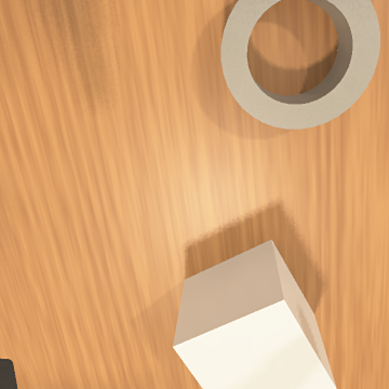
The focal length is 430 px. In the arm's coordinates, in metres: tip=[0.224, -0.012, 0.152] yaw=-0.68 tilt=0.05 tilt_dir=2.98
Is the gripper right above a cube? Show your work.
Cube: at (251, 327)
Spot straight below the gripper: (246, 206)
Gap right in the picture: about 0.001 m
Gap up in the picture: about -0.025 m
Picture right, in the arm's axes = (cos(yaw), sin(yaw)) = (cos(-0.68), sin(-0.68)) = (0.778, -0.629)
Picture up, in the arm's axes = (-sin(yaw), cos(yaw)) = (0.629, 0.778)
Move = gap right * picture right + gap up * picture up = 0.001 * (0.778, -0.629) + (-0.025) * (0.629, 0.778) = (-0.015, -0.020) m
Target = tip + move = (0.224, -0.012) + (-0.015, -0.020) = (0.209, -0.032) m
Distance to move = sqrt((-0.015)^2 + (-0.020)^2) = 0.025 m
Lined up (within 0.02 m)? 0.025 >= 0.02, so no
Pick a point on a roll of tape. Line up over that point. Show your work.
Roll of tape: at (332, 88)
Spot straight below the gripper: (246, 206)
Gap right in the picture: about 0.024 m
Gap up in the picture: about 0.049 m
Picture right, in the arm's axes = (cos(yaw), sin(yaw)) = (cos(-0.68), sin(-0.68)) = (0.778, -0.629)
Picture up, in the arm's axes = (-sin(yaw), cos(yaw)) = (0.629, 0.778)
Move = gap right * picture right + gap up * picture up = 0.024 * (0.778, -0.629) + 0.049 * (0.629, 0.778) = (0.049, 0.023) m
Target = tip + move = (0.224, -0.012) + (0.049, 0.023) = (0.273, 0.011) m
Distance to move = sqrt(0.049^2 + 0.023^2) = 0.054 m
Lined up before the move (within 0.02 m)? 0.054 >= 0.02, so no
